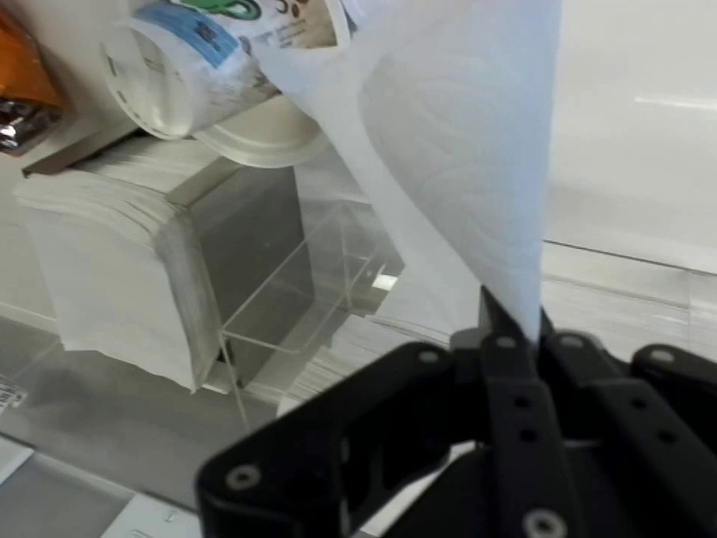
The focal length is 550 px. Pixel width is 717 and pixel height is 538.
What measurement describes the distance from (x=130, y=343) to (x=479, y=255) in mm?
336

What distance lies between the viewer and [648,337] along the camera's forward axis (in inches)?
12.87

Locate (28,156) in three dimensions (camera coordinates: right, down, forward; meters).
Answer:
(-0.320, -0.110, 0.565)

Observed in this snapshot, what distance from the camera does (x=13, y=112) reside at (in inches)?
17.60

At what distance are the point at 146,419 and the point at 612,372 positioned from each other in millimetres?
400

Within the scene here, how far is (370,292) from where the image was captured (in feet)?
1.555

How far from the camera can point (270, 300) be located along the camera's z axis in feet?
1.464

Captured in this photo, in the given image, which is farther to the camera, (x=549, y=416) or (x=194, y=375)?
(x=194, y=375)

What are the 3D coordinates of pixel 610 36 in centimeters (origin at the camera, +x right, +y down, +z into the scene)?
(13.5, -12.5, 28.4)

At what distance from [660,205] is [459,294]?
0.233 metres

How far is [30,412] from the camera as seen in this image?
45.3 centimetres

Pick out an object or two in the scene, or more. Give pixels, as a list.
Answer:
- napkin (468,150)

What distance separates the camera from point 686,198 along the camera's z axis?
315 millimetres

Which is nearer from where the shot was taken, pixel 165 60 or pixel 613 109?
pixel 165 60

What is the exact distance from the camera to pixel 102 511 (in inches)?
15.02

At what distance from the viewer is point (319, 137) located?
0.343 m

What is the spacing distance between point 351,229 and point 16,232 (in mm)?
422

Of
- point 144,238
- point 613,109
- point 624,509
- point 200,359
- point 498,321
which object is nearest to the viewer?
point 624,509
